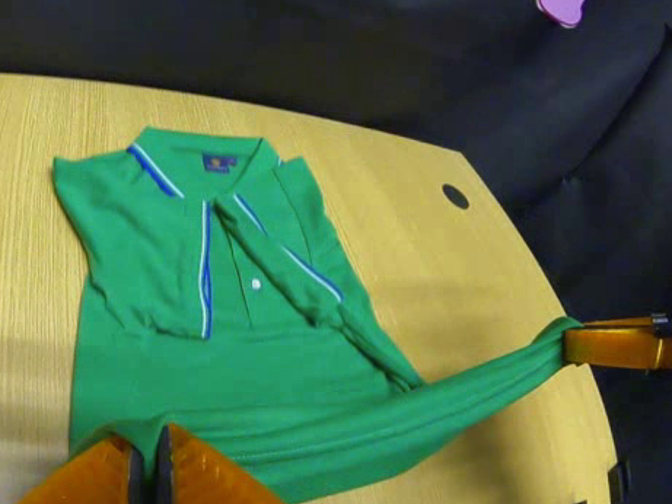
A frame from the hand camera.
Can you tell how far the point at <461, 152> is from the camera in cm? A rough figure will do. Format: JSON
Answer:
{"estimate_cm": 85}
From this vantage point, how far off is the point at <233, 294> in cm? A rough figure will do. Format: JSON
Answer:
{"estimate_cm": 35}
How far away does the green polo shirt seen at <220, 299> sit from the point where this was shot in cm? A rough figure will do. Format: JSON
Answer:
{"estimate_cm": 34}
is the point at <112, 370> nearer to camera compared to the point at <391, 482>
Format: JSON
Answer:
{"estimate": true}
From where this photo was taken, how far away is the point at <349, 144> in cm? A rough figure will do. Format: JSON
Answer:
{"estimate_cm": 65}
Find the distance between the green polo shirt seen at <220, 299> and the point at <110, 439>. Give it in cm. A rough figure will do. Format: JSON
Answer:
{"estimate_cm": 22}
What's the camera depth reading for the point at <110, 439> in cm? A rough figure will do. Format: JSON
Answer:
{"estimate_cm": 12}
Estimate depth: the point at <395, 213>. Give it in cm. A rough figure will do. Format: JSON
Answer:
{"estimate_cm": 57}
